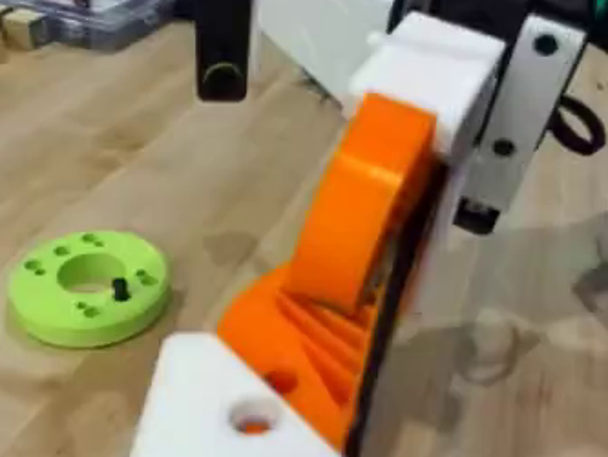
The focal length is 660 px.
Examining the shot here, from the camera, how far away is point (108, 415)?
1.112 ft

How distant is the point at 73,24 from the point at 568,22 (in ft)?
1.965

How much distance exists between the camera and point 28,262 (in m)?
0.402

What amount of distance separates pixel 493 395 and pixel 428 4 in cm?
23.2

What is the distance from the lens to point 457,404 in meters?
0.360

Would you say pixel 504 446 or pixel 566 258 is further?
pixel 566 258

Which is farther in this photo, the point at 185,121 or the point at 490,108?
the point at 185,121

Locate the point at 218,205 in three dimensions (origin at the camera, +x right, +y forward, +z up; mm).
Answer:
(-63, 497, 17)

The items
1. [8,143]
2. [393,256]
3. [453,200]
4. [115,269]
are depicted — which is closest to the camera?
[393,256]

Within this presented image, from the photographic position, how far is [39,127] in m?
0.570

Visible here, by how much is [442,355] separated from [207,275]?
158 millimetres

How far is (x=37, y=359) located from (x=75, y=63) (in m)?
0.399

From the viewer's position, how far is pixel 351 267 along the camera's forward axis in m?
0.151

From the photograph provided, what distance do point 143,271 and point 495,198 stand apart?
0.237 m

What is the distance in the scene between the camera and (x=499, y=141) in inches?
8.99

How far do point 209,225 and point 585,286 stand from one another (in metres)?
0.268

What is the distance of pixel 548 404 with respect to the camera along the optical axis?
0.365m

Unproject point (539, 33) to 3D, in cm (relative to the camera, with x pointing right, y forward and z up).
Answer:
(7.1, 20.0, 5.9)

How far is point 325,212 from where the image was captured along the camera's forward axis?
0.152 metres

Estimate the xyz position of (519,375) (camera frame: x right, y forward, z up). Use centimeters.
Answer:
(12.7, 38.0, -8.6)

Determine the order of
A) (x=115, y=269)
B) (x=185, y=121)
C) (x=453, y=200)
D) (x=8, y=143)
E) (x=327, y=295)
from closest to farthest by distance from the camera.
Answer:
1. (x=327, y=295)
2. (x=453, y=200)
3. (x=115, y=269)
4. (x=8, y=143)
5. (x=185, y=121)

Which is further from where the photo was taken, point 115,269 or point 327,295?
point 115,269

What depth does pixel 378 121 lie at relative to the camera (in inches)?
6.42
